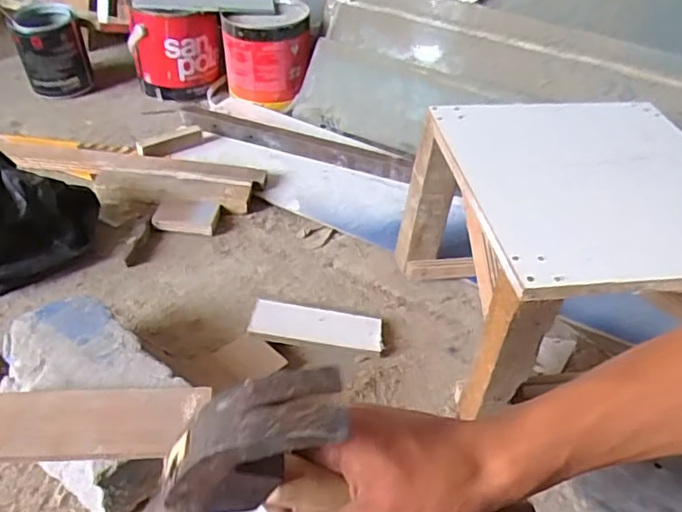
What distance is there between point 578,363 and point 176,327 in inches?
17.71

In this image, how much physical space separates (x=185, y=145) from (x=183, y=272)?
0.26 metres

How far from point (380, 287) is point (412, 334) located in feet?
0.28

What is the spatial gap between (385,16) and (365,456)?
833 millimetres

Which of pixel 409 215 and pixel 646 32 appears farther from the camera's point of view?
pixel 646 32

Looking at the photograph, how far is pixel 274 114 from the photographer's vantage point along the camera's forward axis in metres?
1.02

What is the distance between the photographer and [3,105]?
41.06 inches

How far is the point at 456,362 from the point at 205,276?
0.32m

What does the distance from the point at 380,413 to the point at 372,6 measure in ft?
2.71

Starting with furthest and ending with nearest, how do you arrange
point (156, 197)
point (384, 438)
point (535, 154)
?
point (156, 197) → point (535, 154) → point (384, 438)

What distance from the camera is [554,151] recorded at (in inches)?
24.18

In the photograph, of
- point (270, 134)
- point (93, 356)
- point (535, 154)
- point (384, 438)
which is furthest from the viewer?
point (270, 134)

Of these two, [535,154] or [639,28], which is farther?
[639,28]

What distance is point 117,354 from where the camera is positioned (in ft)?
1.78

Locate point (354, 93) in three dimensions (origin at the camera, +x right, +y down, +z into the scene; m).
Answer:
(0.022, -0.263, 0.970)

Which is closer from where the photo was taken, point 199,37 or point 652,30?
point 652,30

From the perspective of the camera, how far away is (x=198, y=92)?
1.06 m

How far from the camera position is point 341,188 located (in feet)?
2.88

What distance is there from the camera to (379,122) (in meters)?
0.97

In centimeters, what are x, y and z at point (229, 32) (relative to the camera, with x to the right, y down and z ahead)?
(-18.0, -36.1, 97.5)

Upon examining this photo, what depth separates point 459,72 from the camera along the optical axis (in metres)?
0.95

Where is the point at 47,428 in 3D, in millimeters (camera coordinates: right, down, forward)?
(-228, 134, 470)

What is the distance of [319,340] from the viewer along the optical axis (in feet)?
2.12
